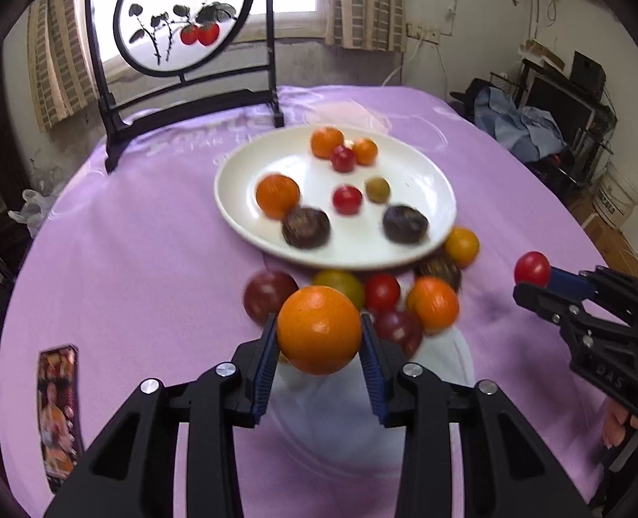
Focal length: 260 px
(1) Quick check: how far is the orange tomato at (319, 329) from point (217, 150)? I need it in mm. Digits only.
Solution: 347
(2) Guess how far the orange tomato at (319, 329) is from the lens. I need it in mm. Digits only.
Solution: 96
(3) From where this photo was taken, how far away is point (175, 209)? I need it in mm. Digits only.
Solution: 264
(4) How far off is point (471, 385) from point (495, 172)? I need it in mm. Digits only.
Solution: 348
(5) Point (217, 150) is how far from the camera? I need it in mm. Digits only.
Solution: 342
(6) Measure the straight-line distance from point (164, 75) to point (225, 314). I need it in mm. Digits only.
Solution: 463
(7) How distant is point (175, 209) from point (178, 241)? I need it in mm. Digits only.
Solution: 55
